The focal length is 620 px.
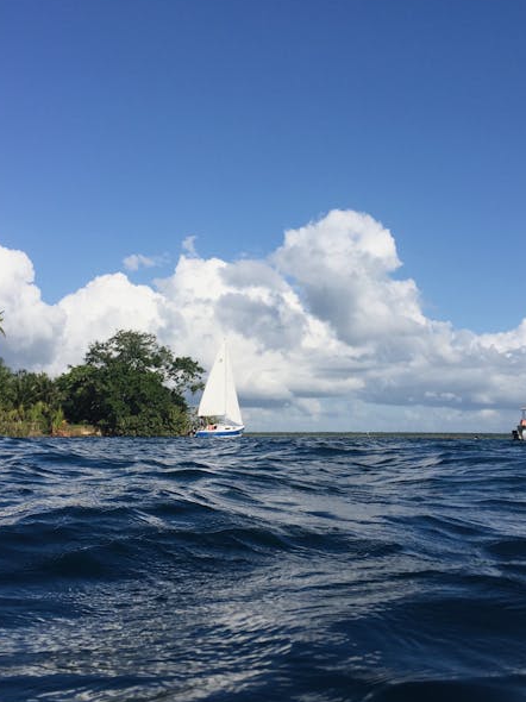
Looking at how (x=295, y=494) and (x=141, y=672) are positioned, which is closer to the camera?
(x=141, y=672)

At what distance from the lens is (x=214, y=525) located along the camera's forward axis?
758 cm

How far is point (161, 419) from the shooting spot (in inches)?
2767

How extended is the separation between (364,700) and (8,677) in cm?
184

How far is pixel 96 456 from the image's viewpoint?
20615mm

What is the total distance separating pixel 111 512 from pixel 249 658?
4.96 metres

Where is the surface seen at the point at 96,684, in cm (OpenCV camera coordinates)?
(-85, 170, 317)

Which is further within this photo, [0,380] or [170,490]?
[0,380]

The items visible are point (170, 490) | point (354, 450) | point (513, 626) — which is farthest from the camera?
point (354, 450)

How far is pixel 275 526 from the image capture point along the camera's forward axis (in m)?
7.62

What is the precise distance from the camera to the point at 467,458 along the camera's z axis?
65.6ft

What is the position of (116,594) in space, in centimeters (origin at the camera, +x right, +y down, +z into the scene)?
(-118, 195, 496)

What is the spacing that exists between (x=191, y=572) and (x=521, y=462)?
16.0m

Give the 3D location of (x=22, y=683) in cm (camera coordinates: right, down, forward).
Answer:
(-123, 171, 319)

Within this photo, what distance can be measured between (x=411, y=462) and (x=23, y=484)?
12.1 m

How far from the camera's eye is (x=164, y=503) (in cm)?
891

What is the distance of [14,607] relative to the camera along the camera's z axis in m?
4.53

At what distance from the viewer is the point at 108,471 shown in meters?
14.4

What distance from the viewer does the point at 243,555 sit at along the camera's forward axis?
6.32 meters

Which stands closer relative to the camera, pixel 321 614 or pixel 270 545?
pixel 321 614

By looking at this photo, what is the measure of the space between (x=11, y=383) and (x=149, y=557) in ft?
207

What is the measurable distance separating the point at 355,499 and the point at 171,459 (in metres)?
11.3

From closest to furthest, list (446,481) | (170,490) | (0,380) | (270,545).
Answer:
(270,545) → (170,490) → (446,481) → (0,380)
